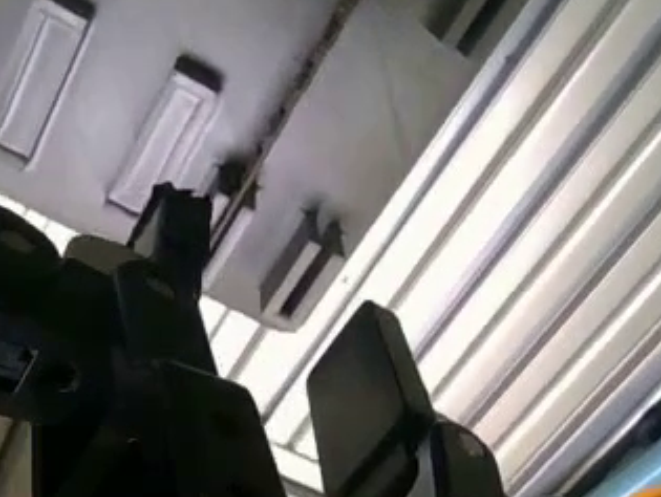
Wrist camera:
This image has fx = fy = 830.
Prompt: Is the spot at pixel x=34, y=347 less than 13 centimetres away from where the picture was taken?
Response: Yes.

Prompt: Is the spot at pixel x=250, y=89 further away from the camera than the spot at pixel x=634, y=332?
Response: No.

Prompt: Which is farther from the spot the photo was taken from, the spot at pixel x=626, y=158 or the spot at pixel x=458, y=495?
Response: Farther: the spot at pixel x=626, y=158

